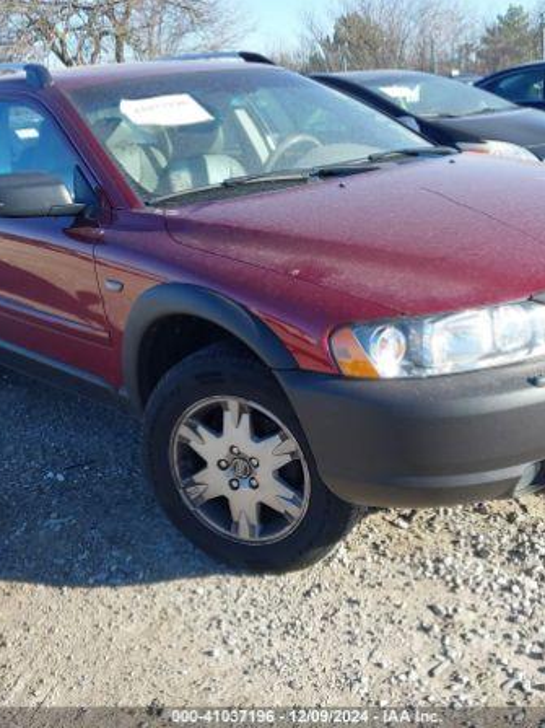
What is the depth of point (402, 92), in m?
8.70
